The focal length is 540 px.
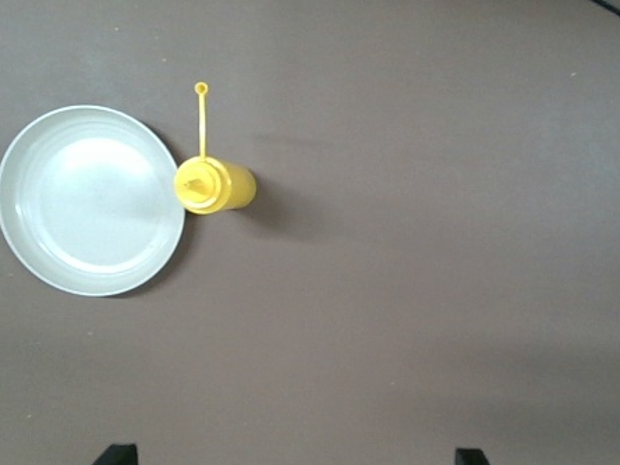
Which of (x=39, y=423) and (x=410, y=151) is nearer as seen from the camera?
(x=410, y=151)

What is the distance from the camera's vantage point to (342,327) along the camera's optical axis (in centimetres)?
58.6

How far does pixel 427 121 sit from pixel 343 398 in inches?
12.40

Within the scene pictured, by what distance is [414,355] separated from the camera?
0.584 m

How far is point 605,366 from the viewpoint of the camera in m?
0.573

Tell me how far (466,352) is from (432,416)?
0.082 meters

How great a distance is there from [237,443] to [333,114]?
0.380m

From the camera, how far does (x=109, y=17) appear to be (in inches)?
22.92

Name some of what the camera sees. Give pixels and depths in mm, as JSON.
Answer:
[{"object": "mustard bottle", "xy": [213, 185], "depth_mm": 443}]

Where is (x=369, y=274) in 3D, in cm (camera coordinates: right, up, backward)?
(6.5, -4.6, -58.1)

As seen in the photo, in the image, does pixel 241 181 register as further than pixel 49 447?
No

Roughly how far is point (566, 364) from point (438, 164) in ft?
0.862

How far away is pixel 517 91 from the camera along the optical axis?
56.2 cm

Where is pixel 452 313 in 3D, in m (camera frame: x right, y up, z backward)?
(0.155, -0.089, -0.579)

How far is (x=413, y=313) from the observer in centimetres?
58.1

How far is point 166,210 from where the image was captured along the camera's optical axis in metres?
0.581

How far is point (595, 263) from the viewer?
0.567m

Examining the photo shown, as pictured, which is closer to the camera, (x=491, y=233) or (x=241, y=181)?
(x=241, y=181)
